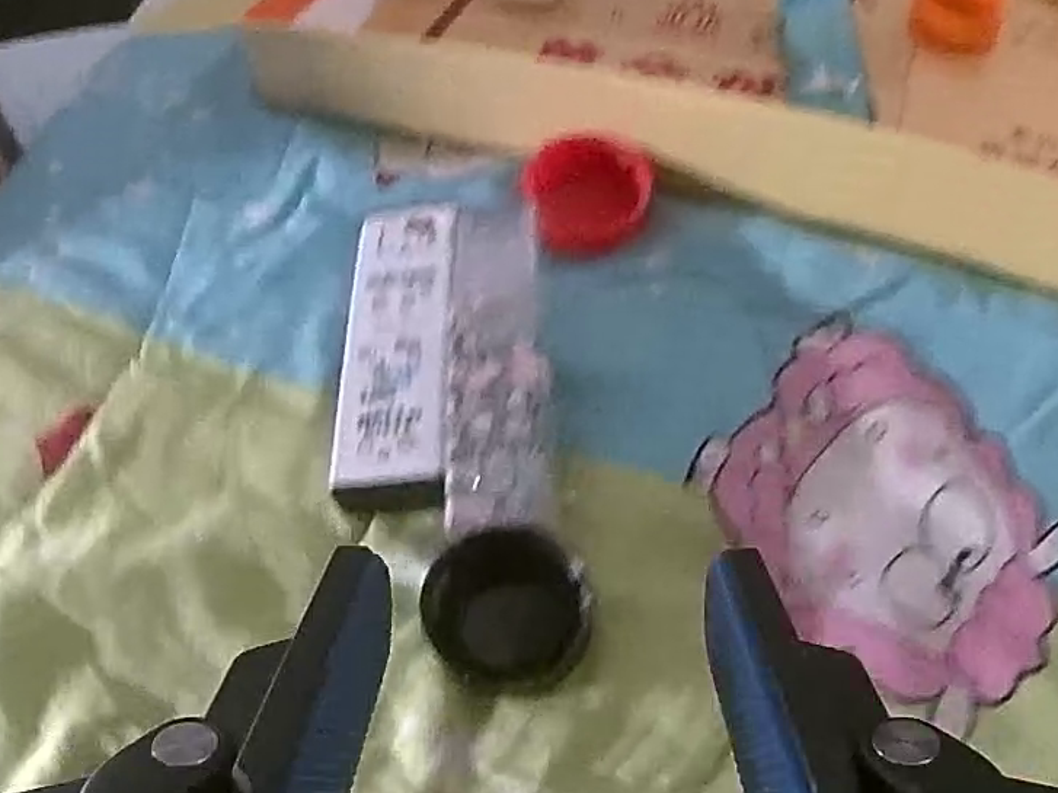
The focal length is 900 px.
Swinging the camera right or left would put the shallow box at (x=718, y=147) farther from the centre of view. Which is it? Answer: left
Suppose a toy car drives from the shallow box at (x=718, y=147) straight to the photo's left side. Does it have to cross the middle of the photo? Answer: yes
